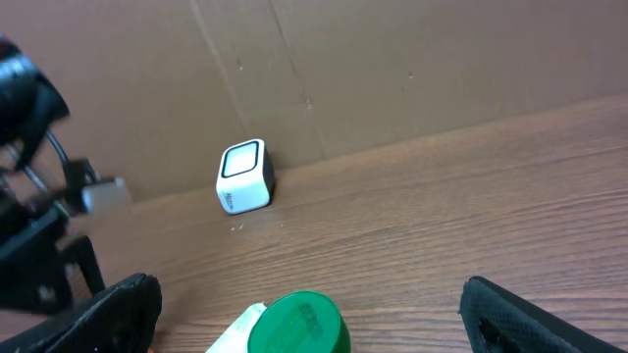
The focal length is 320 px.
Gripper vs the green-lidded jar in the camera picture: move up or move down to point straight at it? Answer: down
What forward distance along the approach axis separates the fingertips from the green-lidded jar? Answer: around 7.6 cm
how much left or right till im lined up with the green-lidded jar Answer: left by 0.8 cm
